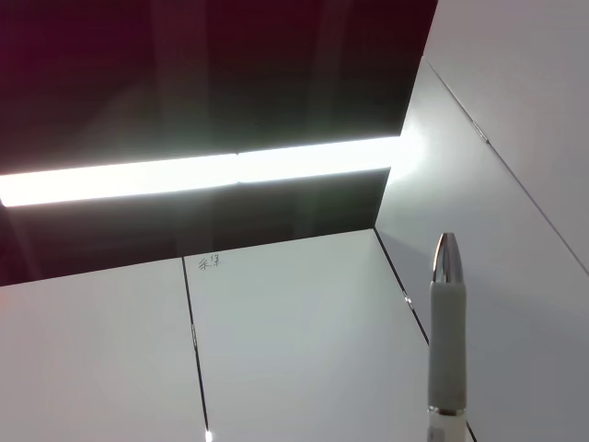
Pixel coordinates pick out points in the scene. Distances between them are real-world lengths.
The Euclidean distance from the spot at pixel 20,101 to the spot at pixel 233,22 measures 106 cm.
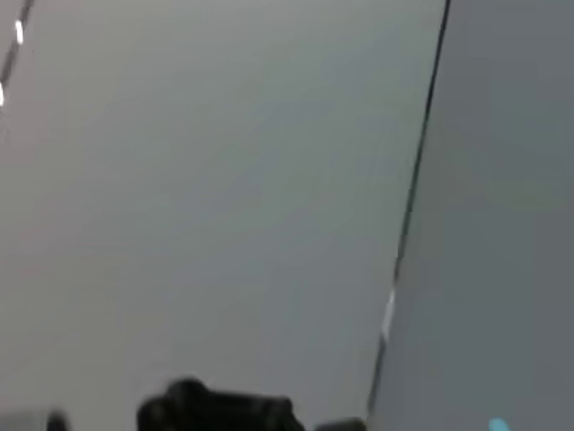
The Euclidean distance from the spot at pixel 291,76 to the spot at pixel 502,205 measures 26 cm.
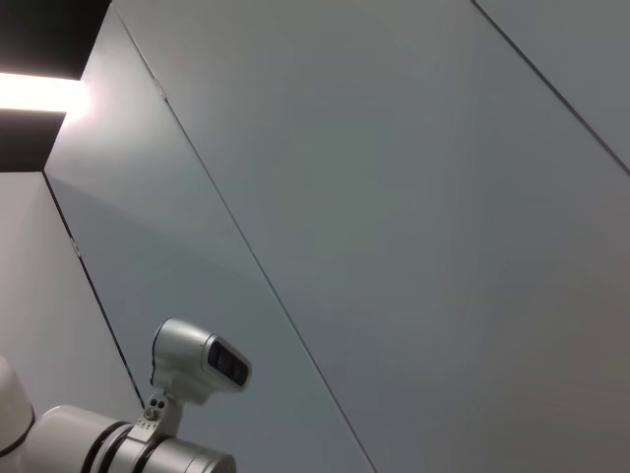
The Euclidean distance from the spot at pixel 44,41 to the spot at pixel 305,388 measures 277 cm.
